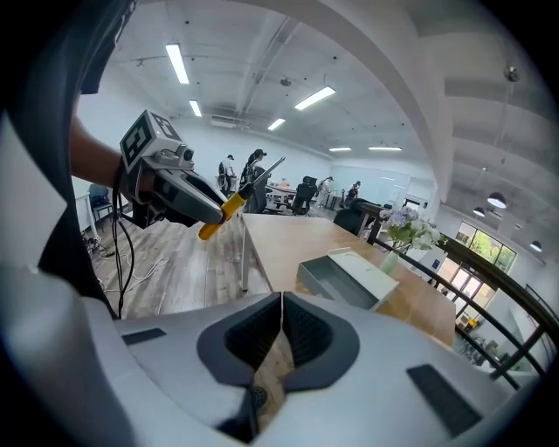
less depth (the spot at pixel (347, 217) vs the screwdriver at (229, 206)):
screwdriver at (229, 206)
the spot at pixel (310, 158) depth (m):
5.51
camera depth of the spot at pixel (286, 127) (m):
4.70
